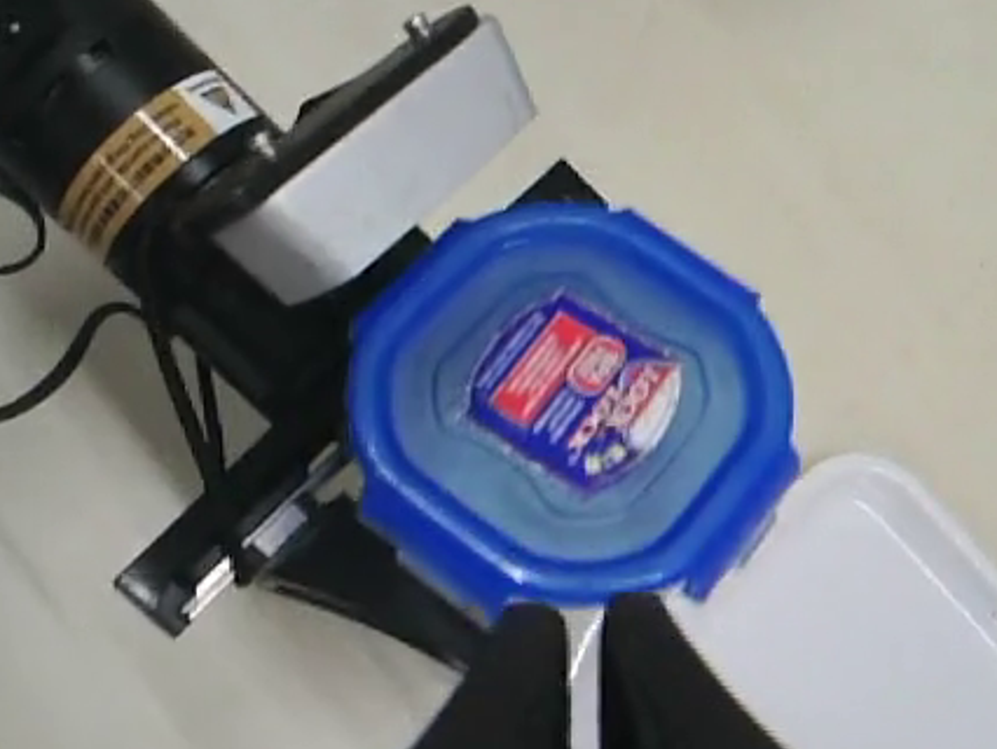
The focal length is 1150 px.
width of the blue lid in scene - 9.7 cm
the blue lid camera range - 25.3 cm
